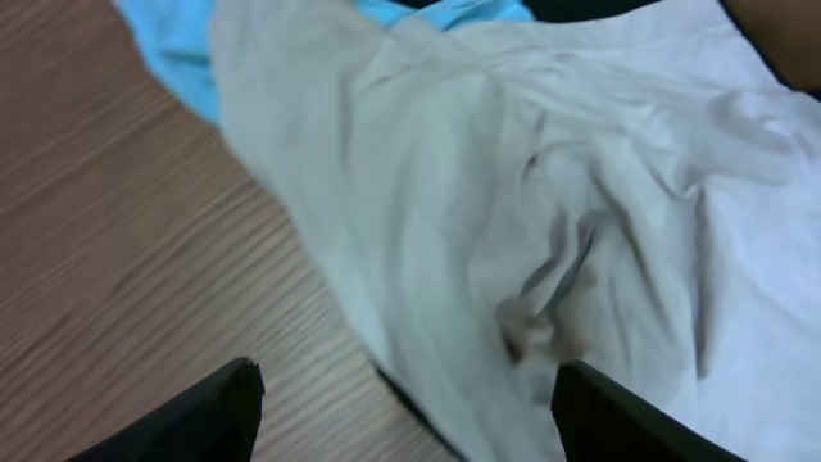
Operator: Do you need to move left to be aligned with the beige garment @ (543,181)? (Y/N)
Robot: N
Operator: Estimate how much forward motion is left before the fingertips come level with the beige garment. (in inches)
Robot: about 5.0 in
